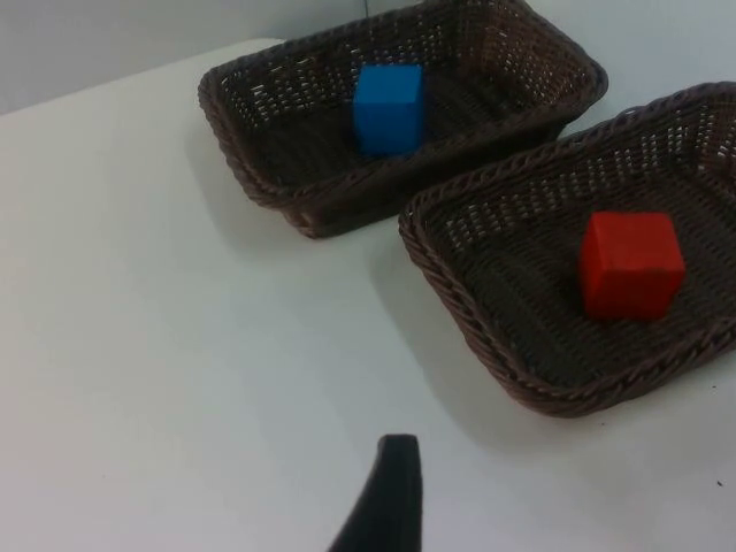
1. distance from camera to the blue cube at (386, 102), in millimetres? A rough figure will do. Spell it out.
five hundred forty-two millimetres
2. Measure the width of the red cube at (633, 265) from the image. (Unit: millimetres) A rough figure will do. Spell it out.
sixty-three millimetres
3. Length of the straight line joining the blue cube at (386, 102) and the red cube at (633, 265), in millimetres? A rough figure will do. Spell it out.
two hundred twenty-five millimetres
